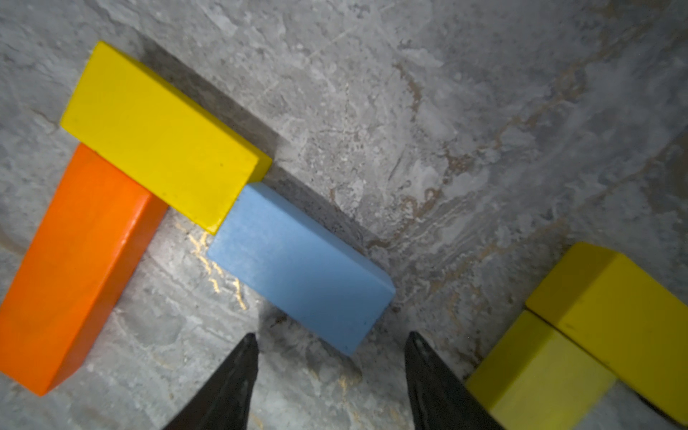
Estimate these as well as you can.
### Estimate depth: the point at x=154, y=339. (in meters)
0.103m from the camera.

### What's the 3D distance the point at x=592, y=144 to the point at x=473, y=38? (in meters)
About 0.057m, straight-line.

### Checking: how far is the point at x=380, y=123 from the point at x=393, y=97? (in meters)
approx 0.010m

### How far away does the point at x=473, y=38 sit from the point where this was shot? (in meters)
Depth: 0.085m.

